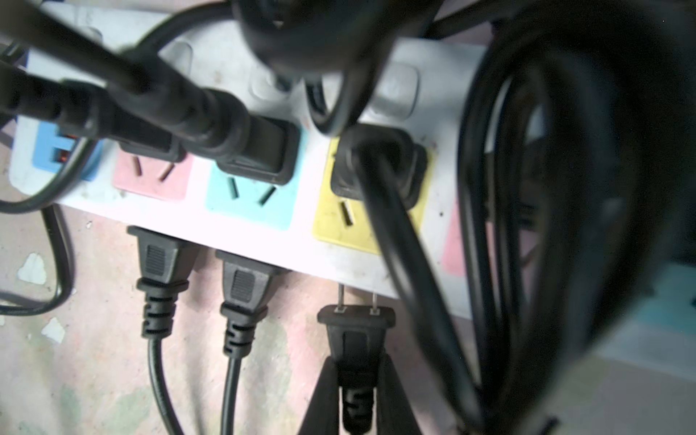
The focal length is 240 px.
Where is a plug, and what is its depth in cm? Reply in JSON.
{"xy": [247, 275], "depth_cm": 9.2}
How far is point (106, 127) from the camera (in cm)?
7.0
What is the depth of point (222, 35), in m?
0.091
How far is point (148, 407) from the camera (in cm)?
12.7
